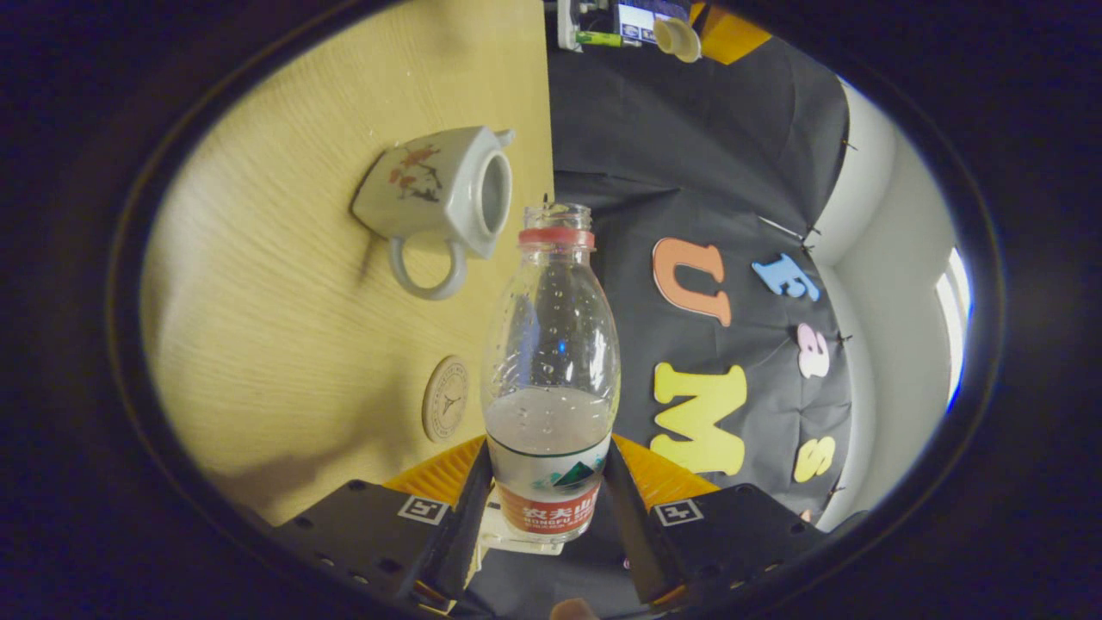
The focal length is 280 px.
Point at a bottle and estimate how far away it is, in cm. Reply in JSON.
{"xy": [553, 347], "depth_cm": 9.7}
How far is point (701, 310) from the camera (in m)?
0.736
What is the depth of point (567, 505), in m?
0.103
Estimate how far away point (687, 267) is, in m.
0.803
